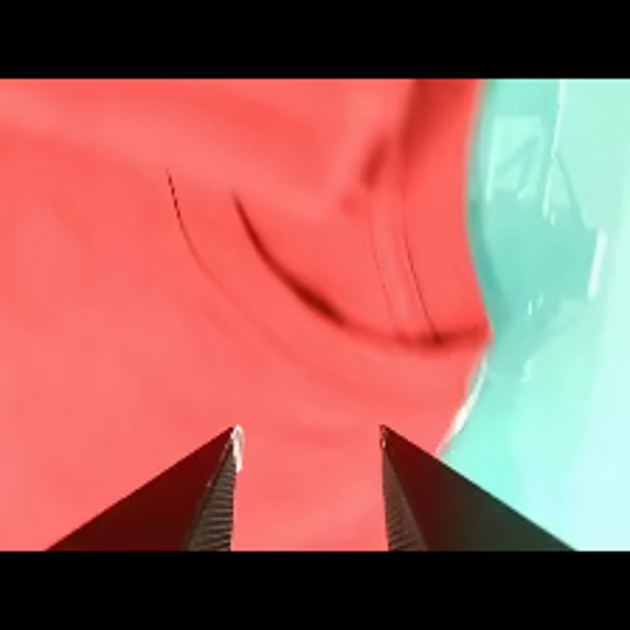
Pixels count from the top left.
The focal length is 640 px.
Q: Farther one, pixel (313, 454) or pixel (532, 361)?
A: Pixel (313, 454).
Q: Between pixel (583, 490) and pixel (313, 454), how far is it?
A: 104 mm.
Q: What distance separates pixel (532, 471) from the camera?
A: 248 mm.
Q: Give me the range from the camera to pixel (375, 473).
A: 266 mm.
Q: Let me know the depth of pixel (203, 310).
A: 258 mm.
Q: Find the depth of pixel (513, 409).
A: 242 mm.
